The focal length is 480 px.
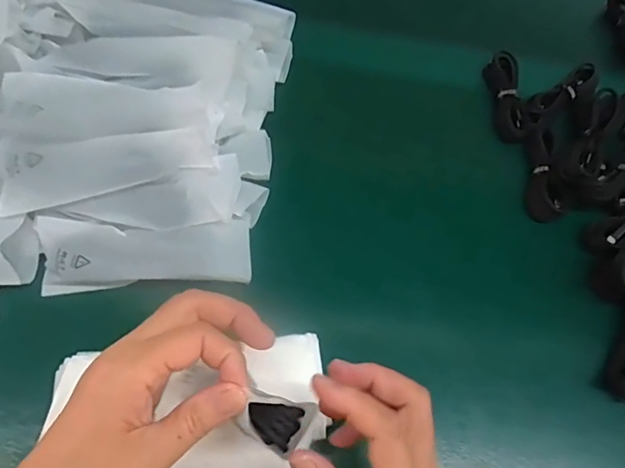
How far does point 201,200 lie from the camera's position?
377 millimetres

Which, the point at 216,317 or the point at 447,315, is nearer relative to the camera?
the point at 216,317

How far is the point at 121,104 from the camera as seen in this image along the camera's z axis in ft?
1.21

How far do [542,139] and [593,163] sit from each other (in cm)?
5.5

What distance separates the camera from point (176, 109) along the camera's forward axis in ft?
1.19

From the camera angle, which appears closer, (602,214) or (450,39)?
(602,214)

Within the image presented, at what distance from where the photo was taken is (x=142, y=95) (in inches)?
14.48

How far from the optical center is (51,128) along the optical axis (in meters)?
0.37

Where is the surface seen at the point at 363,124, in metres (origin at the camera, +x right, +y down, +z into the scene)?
(0.053, -0.112, 0.487)

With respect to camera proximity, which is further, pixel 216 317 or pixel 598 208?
pixel 598 208

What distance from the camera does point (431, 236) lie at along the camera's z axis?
0.45 metres

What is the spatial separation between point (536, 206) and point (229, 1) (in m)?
0.36

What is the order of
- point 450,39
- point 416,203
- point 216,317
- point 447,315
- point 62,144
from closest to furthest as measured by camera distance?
point 216,317
point 62,144
point 447,315
point 416,203
point 450,39

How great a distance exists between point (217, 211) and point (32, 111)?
150 mm

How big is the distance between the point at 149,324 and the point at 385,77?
1.230 feet

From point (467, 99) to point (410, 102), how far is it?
0.07 meters

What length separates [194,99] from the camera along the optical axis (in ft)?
1.18

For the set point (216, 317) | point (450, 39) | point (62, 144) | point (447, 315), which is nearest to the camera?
point (216, 317)

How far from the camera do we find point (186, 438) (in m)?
0.23

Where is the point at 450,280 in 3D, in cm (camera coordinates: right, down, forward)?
(12.5, 4.3, 43.0)

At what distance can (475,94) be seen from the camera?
0.51 metres

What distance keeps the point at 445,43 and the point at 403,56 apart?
0.180ft

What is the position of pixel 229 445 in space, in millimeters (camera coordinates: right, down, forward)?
(-56, 143, 332)
